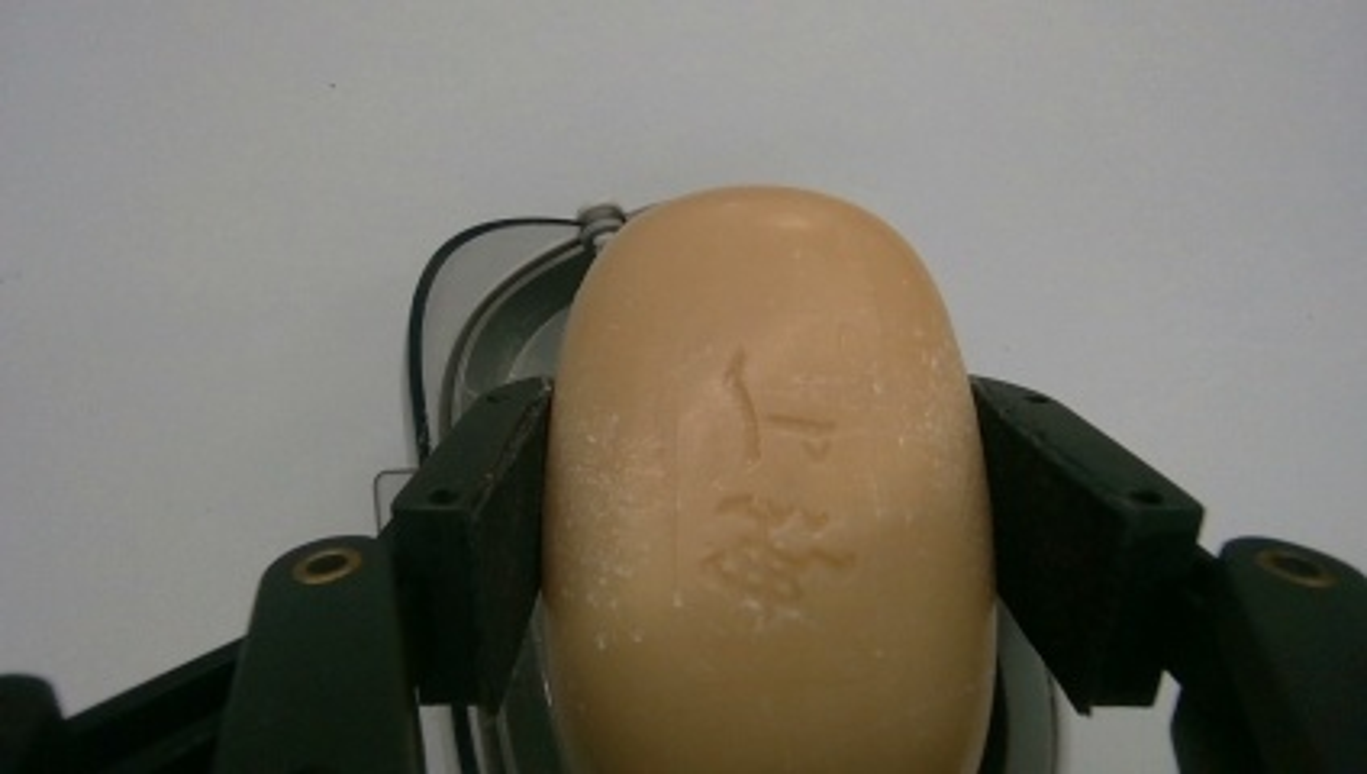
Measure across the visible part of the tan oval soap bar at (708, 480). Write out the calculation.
Real size: about 5.1 cm
Endpoints: (549, 480), (981, 480)
Size in the image = 981 - 549 = 432 px
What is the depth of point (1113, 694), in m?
0.070
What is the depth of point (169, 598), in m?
0.150
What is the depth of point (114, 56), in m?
0.227
